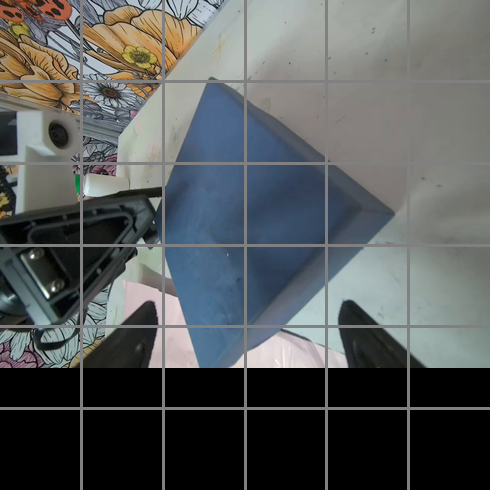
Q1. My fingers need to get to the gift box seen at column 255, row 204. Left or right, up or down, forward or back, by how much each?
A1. To touch the gift box seen at column 255, row 204, the robot must shift its gripper 5 millimetres right, 36 millimetres up and 30 millimetres forward.

